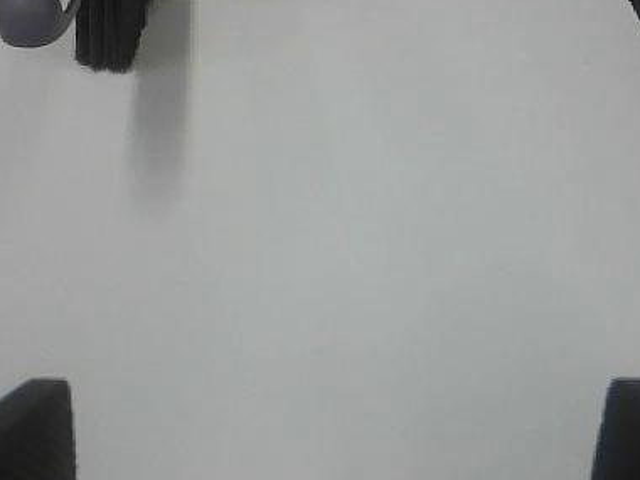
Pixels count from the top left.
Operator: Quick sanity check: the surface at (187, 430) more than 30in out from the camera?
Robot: No.
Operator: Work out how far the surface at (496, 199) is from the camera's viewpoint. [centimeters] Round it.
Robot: 47cm.
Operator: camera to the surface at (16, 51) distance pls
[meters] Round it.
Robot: 0.53m.
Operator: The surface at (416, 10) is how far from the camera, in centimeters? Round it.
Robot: 58cm.
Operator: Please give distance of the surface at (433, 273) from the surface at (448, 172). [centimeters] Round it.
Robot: 7cm.
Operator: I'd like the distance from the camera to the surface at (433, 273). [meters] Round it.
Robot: 0.44m.
